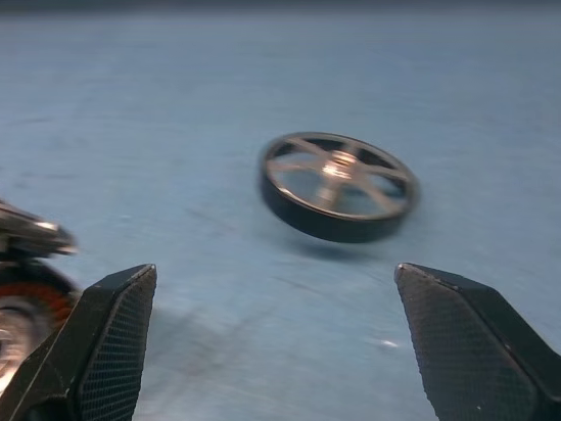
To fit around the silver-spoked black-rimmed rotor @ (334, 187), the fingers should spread 9 centimetres.
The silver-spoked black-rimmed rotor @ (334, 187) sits 25 centimetres from the camera.
